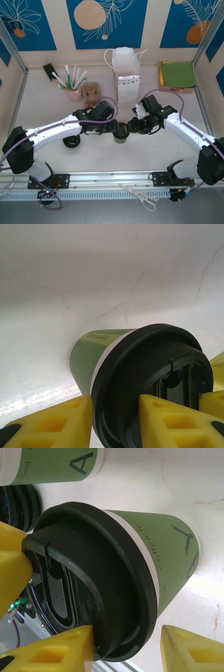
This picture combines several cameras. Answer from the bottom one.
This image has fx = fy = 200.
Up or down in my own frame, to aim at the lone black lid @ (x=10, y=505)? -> up
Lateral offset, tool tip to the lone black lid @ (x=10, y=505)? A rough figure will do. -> left 16 centimeters
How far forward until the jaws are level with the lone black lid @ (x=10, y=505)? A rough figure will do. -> approx. 21 centimeters
